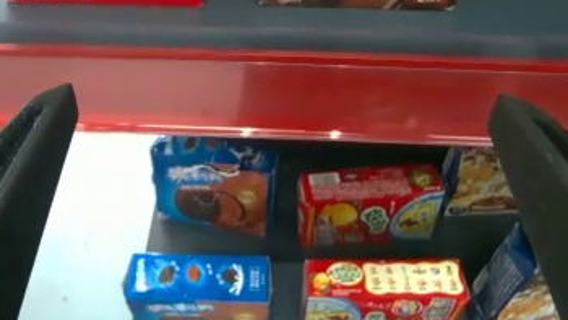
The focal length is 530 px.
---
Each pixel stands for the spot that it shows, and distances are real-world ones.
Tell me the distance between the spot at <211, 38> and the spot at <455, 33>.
11.0 cm
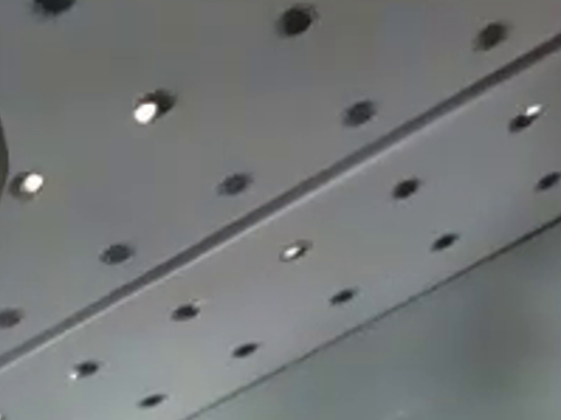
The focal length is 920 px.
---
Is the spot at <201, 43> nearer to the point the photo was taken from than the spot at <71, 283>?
yes
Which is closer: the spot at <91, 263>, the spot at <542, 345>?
the spot at <91, 263>
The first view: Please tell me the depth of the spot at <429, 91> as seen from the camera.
24.7 cm
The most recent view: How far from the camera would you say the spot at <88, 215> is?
15.7 cm
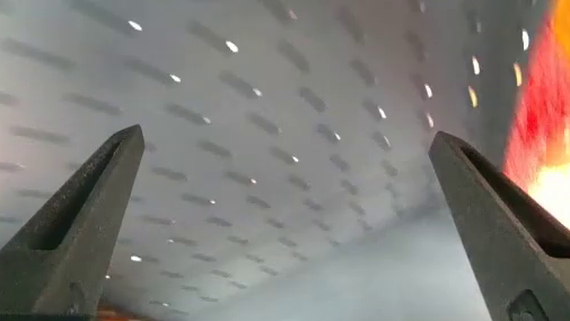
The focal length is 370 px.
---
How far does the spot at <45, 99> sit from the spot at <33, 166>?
3.4 cm
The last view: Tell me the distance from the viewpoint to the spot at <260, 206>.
20.9 cm
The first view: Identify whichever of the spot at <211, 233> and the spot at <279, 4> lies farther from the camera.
the spot at <211, 233>
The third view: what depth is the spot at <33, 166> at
14.4 cm
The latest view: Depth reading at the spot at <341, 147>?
19.5 cm
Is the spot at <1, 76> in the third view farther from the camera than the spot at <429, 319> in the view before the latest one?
no
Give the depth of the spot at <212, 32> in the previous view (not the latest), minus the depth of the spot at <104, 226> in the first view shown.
-108.0 cm
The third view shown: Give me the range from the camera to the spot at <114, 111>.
13.9 cm
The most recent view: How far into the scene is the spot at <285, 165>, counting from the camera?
19.2 cm
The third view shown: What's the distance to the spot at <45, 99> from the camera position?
12.7 cm
